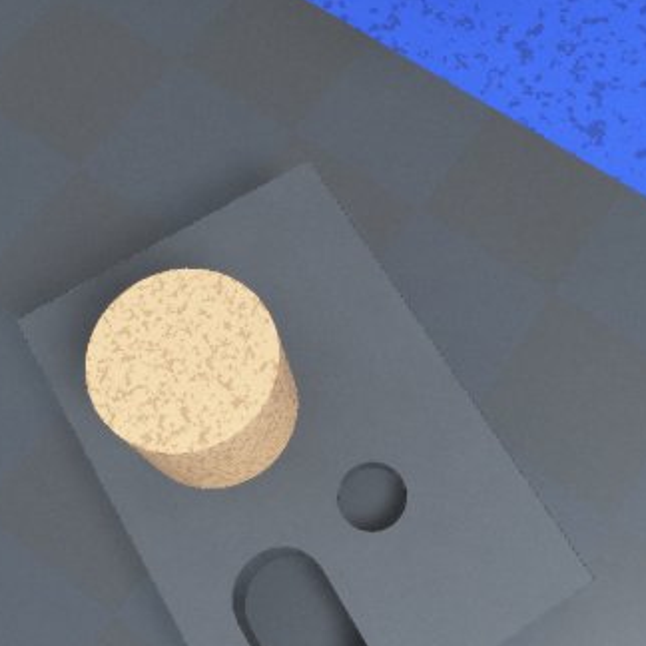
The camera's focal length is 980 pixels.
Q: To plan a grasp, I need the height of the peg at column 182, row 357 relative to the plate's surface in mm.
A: 47 mm
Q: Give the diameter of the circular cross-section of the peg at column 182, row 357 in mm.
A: 48 mm
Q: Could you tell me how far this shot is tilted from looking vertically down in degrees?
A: 20°
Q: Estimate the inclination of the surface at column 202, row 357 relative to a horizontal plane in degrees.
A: 0°
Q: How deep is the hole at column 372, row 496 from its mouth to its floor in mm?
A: 10 mm
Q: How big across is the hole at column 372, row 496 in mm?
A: 20 mm
